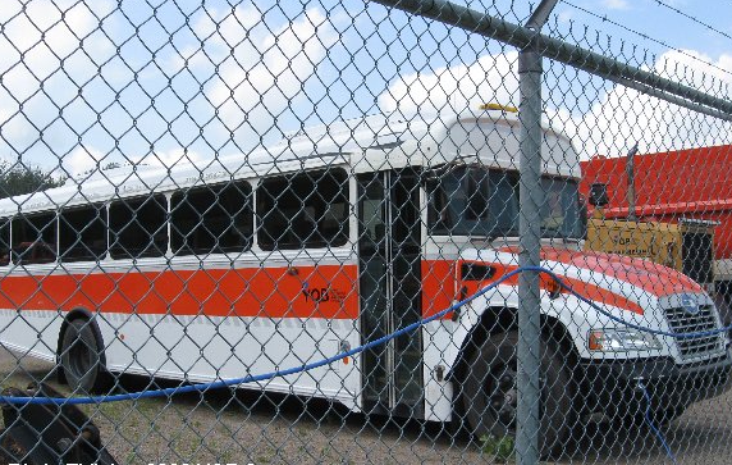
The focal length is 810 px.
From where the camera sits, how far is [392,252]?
588 centimetres

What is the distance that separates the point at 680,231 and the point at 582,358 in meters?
5.23

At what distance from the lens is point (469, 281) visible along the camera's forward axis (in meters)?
6.51

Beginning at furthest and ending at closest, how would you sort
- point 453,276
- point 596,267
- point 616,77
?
point 453,276
point 596,267
point 616,77

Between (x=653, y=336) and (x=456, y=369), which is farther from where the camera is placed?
(x=456, y=369)

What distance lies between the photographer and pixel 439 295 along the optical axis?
6.46m

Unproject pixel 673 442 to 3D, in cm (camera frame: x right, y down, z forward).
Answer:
(239, 163, 633)

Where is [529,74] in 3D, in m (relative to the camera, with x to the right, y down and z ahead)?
(0.62, -0.59, 3.07)

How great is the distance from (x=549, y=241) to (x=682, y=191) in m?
3.72

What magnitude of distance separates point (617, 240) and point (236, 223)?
487 centimetres

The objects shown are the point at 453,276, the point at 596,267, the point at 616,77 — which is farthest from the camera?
the point at 453,276

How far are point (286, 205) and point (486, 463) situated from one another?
2.39 metres

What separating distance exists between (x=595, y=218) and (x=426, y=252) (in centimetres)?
407

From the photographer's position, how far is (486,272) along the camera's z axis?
6.23 metres

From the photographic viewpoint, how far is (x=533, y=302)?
2.99 m

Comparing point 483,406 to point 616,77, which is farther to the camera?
point 483,406

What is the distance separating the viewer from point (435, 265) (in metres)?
6.59

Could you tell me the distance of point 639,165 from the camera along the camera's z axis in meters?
5.46

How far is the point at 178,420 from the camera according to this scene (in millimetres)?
7740

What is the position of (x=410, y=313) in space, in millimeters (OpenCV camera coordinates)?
(351, 641, 6444)

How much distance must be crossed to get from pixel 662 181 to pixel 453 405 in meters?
3.53

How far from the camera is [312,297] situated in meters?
6.79
